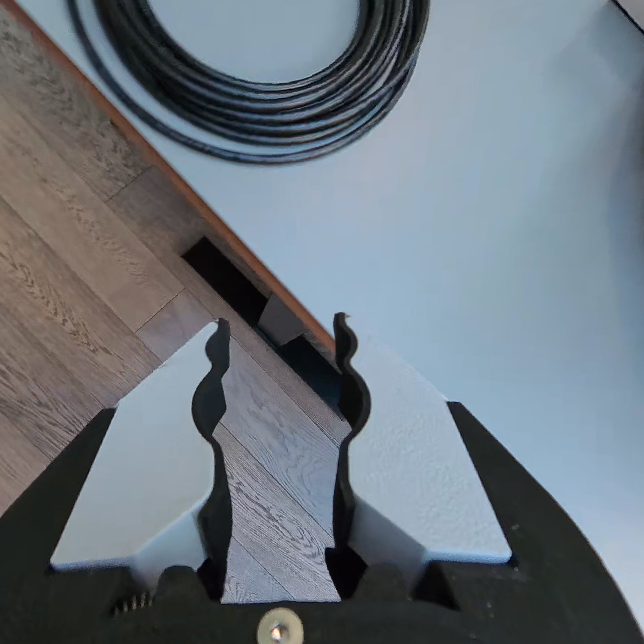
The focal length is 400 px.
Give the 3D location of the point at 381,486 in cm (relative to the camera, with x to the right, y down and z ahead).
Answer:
(1.1, 3.1, 7.3)

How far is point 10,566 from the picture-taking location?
0.054 metres

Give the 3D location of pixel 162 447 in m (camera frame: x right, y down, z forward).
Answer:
(-0.034, 0.027, 0.078)

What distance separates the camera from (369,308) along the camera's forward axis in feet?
0.833

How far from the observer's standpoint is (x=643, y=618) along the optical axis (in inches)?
10.45

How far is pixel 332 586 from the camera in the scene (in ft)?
3.030

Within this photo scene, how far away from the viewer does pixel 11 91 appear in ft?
3.038

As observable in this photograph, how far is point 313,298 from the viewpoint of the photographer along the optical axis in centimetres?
24.7

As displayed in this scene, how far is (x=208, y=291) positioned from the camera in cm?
96.0

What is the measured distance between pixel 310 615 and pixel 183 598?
0.018 metres

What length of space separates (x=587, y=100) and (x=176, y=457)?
0.363 metres

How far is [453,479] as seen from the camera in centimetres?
7.5

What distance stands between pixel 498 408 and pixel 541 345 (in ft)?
0.172

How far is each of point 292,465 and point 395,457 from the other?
932 mm

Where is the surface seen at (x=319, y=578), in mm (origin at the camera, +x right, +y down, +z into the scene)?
(-11, 637, 920)

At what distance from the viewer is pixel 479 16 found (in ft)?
0.988
